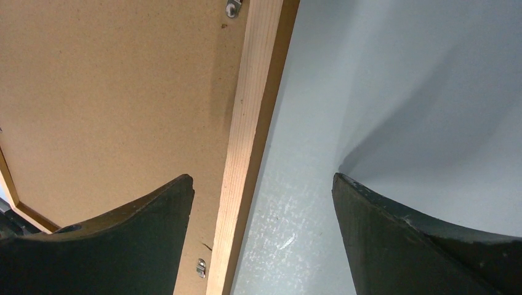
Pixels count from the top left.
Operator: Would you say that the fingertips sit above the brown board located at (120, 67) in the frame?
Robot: No.
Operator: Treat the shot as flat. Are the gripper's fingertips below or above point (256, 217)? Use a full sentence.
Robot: In the shot, the gripper's fingertips are above point (256, 217).
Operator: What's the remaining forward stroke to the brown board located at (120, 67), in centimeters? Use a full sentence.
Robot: To be level with the brown board located at (120, 67), the gripper must still advance 7 cm.
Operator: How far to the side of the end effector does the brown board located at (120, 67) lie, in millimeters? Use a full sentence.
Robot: I need to move sideways to line up with the brown board located at (120, 67), and the move is 95 mm left.
